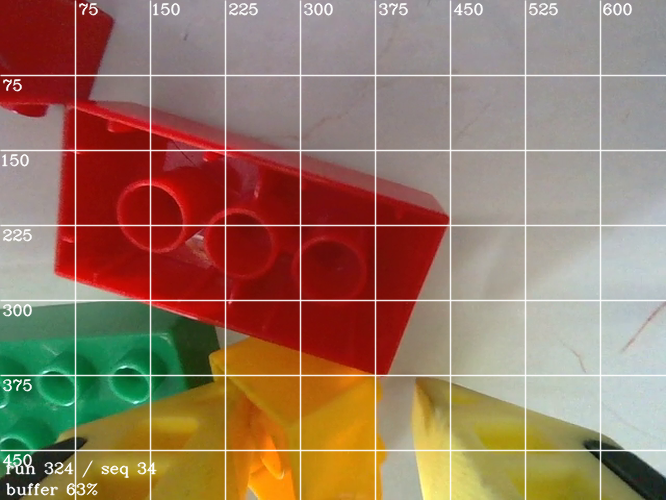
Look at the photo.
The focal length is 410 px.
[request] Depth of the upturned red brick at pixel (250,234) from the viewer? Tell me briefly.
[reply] Depth: 3.0 inches.
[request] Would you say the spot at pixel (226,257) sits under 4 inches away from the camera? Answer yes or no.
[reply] yes
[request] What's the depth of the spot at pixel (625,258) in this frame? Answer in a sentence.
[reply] The depth is 3.4 inches.
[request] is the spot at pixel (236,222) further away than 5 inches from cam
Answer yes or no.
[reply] no
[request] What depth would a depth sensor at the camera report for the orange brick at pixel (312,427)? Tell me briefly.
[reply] About 3.0 inches.
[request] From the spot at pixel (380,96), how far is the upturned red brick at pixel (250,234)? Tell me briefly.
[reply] Roughly 1.5 inches in a straight line.
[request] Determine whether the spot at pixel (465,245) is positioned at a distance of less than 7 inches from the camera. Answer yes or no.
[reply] yes
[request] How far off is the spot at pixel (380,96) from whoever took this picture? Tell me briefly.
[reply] Roughly 3.2 inches.
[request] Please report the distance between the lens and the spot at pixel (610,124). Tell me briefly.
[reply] Depth: 3.1 inches.
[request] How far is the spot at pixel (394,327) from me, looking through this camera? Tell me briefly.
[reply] About 2.9 inches.
